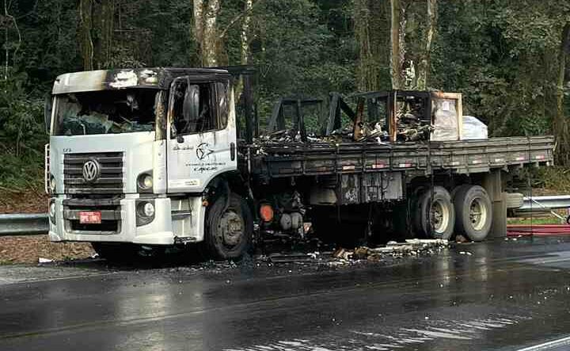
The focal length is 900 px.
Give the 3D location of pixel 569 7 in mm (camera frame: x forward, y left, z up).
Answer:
(30141, -9552, 5633)

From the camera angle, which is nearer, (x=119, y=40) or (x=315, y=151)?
(x=315, y=151)

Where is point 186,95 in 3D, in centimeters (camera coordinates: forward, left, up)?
(1333, 146, 119)

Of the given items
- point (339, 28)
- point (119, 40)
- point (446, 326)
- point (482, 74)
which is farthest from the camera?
point (339, 28)

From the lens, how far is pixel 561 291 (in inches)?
428

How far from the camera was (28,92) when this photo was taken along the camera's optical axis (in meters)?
26.2

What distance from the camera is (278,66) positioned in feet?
109

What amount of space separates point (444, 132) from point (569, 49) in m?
18.2

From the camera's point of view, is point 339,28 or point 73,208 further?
point 339,28

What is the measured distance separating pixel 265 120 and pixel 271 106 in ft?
9.82

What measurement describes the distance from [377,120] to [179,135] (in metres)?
5.78

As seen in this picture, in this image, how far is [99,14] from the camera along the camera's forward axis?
952 inches

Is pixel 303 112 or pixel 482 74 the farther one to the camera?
pixel 482 74

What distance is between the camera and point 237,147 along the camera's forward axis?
46.9 ft

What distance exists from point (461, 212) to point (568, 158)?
52.2 feet

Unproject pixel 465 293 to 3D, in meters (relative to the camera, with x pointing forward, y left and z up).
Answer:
(10.73, -2.16, -1.41)

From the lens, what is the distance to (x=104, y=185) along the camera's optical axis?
1310cm

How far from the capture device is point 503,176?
764 inches

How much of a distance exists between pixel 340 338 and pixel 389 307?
1.81 metres

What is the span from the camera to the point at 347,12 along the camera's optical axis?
34.5m

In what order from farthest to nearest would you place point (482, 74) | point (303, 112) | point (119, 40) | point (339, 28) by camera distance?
point (339, 28) > point (482, 74) > point (119, 40) > point (303, 112)

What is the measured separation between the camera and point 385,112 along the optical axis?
1767 cm

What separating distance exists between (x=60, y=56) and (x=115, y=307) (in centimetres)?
1852
